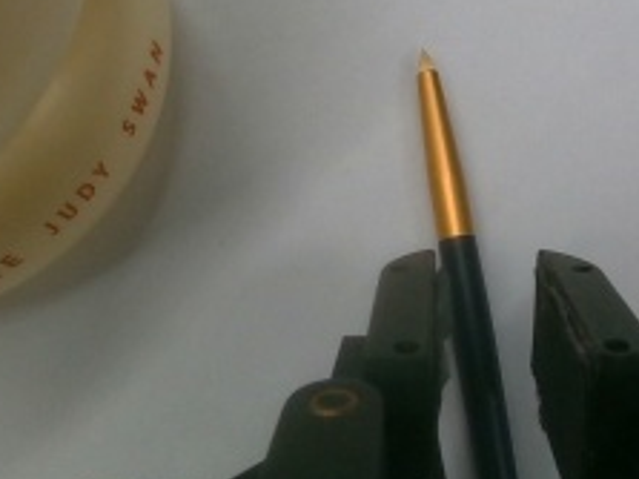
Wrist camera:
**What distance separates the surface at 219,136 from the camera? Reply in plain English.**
About 131 mm from the camera.

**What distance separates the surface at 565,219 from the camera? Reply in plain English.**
About 121 mm from the camera.

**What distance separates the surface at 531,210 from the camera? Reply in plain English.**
About 122 mm from the camera.

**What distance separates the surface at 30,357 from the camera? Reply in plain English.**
About 125 mm from the camera.

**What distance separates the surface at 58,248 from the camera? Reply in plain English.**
About 114 mm from the camera.

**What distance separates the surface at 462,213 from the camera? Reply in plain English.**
About 121 mm from the camera.

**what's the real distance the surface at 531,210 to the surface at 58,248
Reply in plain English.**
Roughly 87 mm.

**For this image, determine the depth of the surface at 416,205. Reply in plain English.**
Its depth is about 125 mm.

